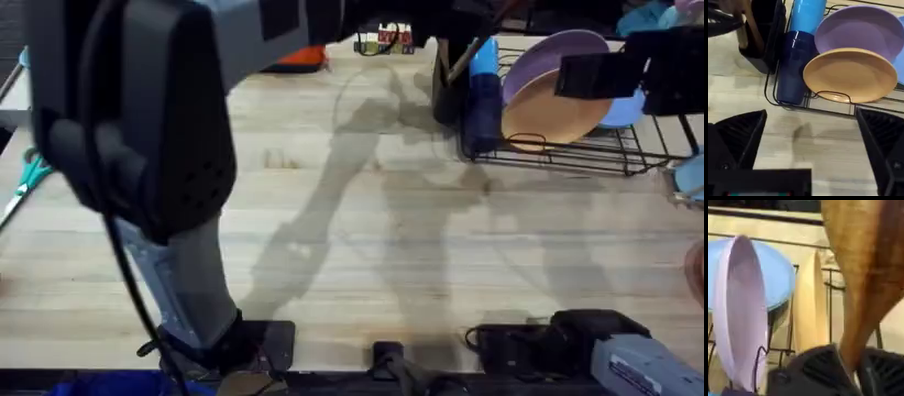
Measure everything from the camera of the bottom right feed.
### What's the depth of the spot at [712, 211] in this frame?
approx. 61 centimetres

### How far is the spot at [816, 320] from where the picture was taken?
approx. 34 centimetres

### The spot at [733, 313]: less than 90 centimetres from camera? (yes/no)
yes

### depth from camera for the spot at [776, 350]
approx. 51 centimetres

